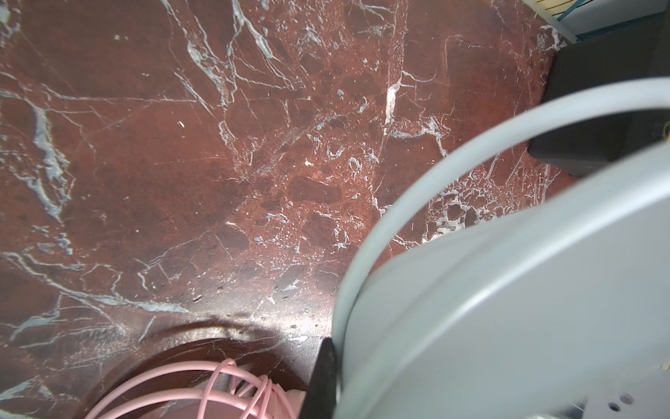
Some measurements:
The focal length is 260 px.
What is the distance between the camera and the surface at <158, 138>? Give it in cm.
=> 19.2 cm
Quick one: the surface at <540, 155> or the surface at <408, 172>, which is farther out from the camera?
=> the surface at <540, 155>
So how far away from us is the surface at <213, 264> in this picture? Give it in cm.
=> 22.4 cm
Calculate the distance from the surface at <340, 104> to the surface at <376, 142>. Give it in cm.
=> 5.1 cm
Could you estimate how far the surface at <340, 104> is from the camera? Give it in cm.
=> 23.9 cm
